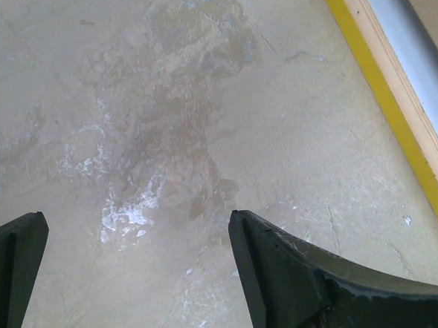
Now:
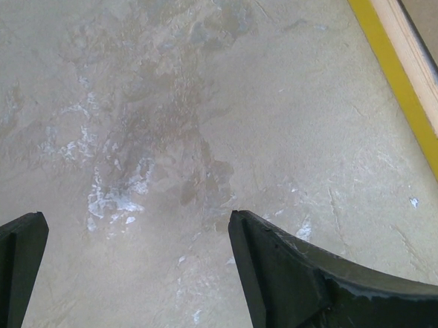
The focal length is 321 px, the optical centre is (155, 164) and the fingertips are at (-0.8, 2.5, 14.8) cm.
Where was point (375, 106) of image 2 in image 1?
[370, 131]
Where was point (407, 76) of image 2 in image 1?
[398, 104]
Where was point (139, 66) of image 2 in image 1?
[153, 90]
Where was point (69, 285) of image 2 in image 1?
[81, 294]
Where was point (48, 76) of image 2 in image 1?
[68, 98]
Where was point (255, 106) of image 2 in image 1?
[259, 129]
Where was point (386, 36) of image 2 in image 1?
[378, 68]
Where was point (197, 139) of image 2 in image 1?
[205, 158]
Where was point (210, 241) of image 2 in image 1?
[216, 254]
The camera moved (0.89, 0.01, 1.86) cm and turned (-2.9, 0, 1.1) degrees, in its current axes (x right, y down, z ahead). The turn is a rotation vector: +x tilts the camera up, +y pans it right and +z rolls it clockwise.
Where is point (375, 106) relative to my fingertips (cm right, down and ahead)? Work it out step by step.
In image 1: (370, 131)
Lens distortion: small
With the camera's turn undone = (370, 131) rotated by (2.9, 0, -1.1) degrees = (371, 110)
Shift in x = 371 − 375 = -4 px, too small to triangulate
Depth ≈ 23.5 cm
Right of the camera ≈ 16.3 cm
Down from the camera ≈ -4.3 cm
From the fingertips = (right, down, depth) − fingertips = (16.3, -4.3, 23.5) − (-0.8, 2.5, 14.8) = (17.1, -6.8, 8.7) cm
Between the fingers? no
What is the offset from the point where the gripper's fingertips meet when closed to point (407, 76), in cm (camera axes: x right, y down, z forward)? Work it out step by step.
In image 1: (398, 104)
Lens distortion: small
With the camera's turn undone = (398, 104) rotated by (2.9, 0, -1.1) degrees = (399, 82)
Shift in x = 399 − 407 = -8 px, too small to triangulate
Depth ≈ 21.7 cm
Right of the camera ≈ 17.3 cm
Down from the camera ≈ -6.1 cm
From the fingertips = (right, down, depth) − fingertips = (17.3, -6.1, 21.7) − (-0.8, 2.5, 14.8) = (18.1, -8.6, 6.9) cm
Between the fingers? no
